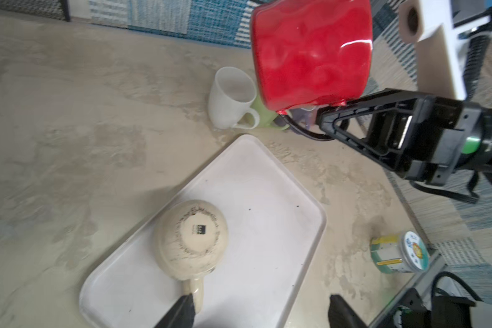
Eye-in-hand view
Would you say the green mug at (268, 118) or the white tray at (274, 215) is farther from the gripper's fingertips?

green mug

Is the gripper positioned right of where the red mug at (312, 36) is? Answer yes or no.

no

The red mug at (312, 36) stays put; to reach it, must the green mug at (268, 118) move farther from the camera or closer to it?

closer

Please state whether the white tray at (274, 215) is down or up from the red mug at (312, 36) in the image frame.

down

